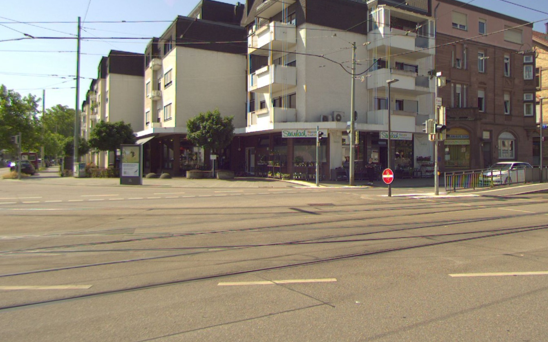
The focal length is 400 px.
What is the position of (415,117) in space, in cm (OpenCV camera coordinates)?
(1109, -400, 3065)

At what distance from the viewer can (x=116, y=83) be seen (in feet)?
142

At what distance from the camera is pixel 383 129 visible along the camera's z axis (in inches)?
1071

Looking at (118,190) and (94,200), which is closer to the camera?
(94,200)

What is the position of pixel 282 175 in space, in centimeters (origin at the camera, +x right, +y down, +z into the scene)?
(64, 27, 2777)

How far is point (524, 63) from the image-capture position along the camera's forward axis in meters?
37.4

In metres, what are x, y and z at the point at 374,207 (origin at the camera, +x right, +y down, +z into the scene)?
(3.04, 1.07, 12.02)

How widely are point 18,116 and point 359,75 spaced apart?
2808cm

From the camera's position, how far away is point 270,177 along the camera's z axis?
2806 centimetres

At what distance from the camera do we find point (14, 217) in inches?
413

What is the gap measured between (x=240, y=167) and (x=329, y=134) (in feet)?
26.7

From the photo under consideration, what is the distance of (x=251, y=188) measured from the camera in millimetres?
20690

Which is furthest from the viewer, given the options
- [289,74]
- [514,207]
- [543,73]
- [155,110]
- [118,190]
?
[543,73]

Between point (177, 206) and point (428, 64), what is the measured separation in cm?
2615

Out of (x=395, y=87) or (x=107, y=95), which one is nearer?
(x=395, y=87)

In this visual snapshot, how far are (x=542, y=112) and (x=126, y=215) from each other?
46622mm

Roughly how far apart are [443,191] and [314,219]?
10.7 meters

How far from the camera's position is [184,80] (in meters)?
32.6

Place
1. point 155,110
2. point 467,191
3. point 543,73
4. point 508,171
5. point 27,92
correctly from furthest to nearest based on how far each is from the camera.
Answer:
point 27,92, point 543,73, point 155,110, point 508,171, point 467,191

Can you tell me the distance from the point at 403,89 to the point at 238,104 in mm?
13903

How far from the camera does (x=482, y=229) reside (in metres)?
8.42

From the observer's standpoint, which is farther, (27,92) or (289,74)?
(27,92)

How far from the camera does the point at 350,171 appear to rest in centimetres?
2431
